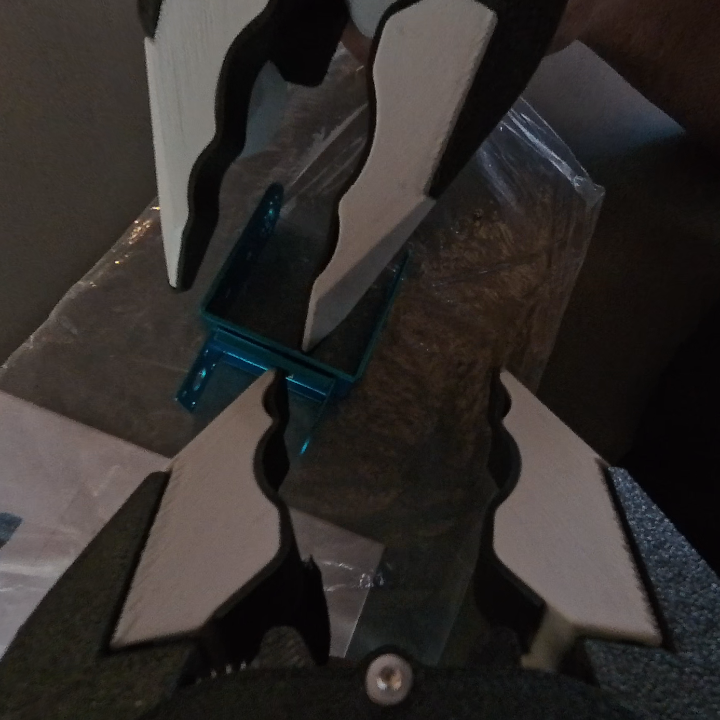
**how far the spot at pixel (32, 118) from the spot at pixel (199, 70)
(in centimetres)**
10.1 cm

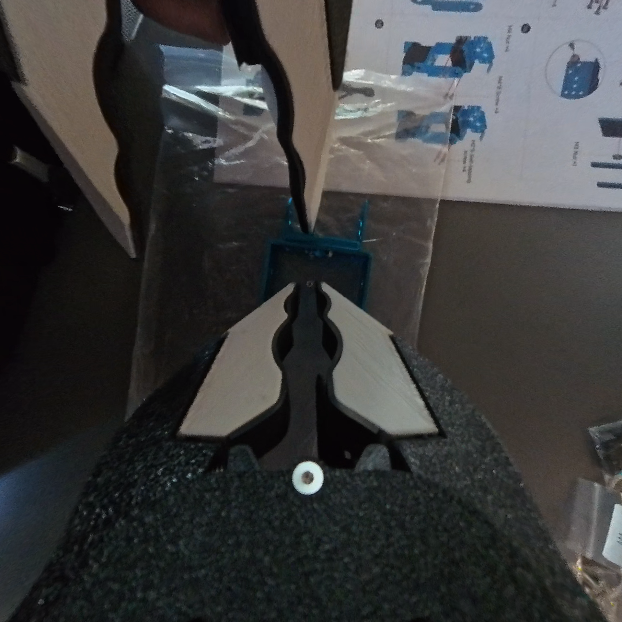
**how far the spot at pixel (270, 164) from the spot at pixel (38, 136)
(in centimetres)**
12.6 cm

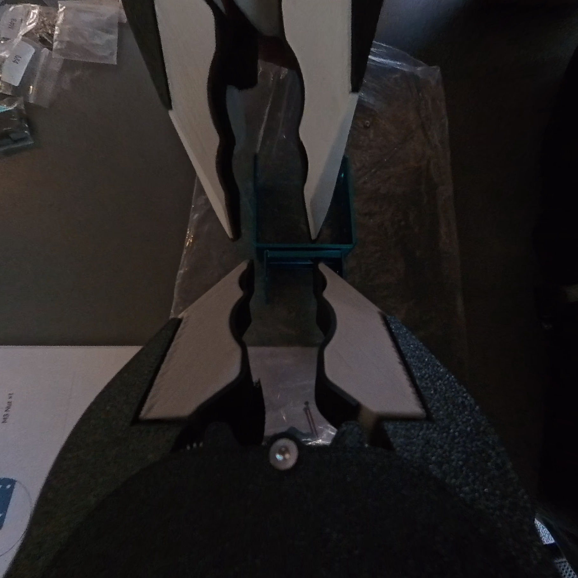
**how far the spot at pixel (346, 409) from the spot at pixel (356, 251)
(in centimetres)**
11.5 cm

